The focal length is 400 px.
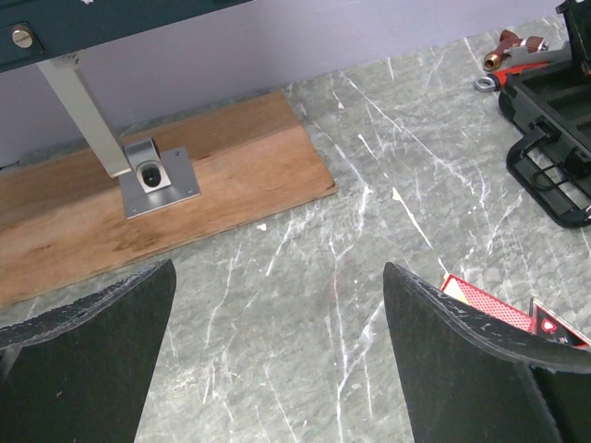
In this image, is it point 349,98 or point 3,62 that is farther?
point 349,98

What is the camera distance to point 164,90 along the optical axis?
0.623 m

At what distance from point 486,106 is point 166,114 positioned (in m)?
0.503

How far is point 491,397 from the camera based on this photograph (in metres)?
0.068

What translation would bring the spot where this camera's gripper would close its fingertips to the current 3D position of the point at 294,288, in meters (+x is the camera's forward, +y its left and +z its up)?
(0.303, -0.005, -0.058)

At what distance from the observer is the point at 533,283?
43.5cm

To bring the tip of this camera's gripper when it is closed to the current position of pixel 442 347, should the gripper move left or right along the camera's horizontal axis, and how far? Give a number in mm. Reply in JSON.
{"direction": "right", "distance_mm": 40}

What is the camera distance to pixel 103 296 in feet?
0.339

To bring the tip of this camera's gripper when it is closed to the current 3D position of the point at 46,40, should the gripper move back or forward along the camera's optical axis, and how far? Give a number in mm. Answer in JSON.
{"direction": "forward", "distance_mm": 96}

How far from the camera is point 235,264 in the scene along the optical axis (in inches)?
18.74

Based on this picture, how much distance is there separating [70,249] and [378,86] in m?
0.513

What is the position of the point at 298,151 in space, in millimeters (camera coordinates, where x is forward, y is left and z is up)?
(561, -4, 98)

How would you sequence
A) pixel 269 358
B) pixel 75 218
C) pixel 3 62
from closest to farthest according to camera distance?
pixel 3 62 → pixel 269 358 → pixel 75 218

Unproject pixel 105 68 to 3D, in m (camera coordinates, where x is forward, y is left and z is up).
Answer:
(0.570, 0.273, 0.220)

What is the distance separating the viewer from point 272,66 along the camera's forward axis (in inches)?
25.54

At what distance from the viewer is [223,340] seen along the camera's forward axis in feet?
1.387

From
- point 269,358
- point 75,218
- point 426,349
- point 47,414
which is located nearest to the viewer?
point 47,414

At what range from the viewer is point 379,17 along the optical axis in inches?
25.19

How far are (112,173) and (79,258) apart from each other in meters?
0.111

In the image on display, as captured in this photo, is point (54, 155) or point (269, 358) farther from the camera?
point (54, 155)

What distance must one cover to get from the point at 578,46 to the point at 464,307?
53.8 centimetres

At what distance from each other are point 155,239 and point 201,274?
0.077 m

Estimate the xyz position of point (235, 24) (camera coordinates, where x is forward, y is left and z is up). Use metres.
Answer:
(0.578, 0.088, 0.287)

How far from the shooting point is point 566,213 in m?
0.470

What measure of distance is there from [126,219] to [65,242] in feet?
0.263

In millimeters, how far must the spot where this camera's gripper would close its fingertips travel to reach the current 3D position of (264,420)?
284

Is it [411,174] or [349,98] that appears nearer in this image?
[411,174]
